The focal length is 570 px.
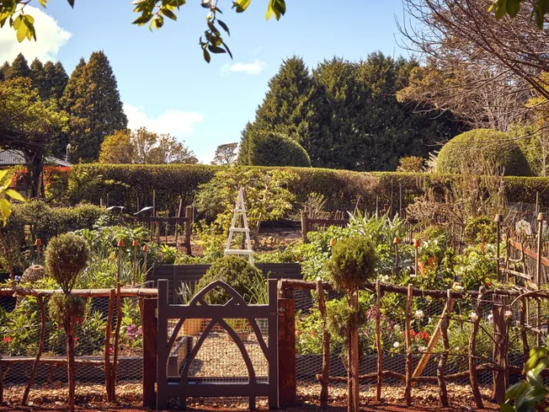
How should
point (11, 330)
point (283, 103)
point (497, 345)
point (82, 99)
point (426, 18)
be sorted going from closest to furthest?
point (497, 345), point (11, 330), point (426, 18), point (283, 103), point (82, 99)

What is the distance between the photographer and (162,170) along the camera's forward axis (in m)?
16.0

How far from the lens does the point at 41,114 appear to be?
13215 millimetres

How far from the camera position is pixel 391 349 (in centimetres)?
515

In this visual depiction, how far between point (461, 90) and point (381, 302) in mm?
2609

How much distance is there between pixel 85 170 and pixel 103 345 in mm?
10383

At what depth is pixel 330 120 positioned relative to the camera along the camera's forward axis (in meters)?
27.1

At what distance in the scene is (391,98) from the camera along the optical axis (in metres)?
27.7

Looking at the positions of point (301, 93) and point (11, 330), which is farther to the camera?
point (301, 93)

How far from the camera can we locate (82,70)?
3407 cm

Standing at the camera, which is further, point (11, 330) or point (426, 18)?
point (426, 18)

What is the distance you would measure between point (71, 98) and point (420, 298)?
30.4m

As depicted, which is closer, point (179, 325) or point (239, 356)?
point (179, 325)

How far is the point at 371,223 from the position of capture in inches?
355

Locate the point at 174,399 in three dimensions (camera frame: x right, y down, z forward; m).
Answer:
(-0.78, 1.52, 4.59)

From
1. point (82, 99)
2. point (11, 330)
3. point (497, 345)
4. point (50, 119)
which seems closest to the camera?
point (497, 345)

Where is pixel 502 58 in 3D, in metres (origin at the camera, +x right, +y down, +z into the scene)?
(2.19, -1.42, 5.42)

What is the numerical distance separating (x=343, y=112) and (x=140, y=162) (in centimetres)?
976

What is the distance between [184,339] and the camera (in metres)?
5.31

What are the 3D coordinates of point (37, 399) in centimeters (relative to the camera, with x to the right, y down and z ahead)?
(-188, 153, 466)

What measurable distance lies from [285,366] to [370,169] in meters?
23.0

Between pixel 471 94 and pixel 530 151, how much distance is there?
1415cm

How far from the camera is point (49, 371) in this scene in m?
4.99
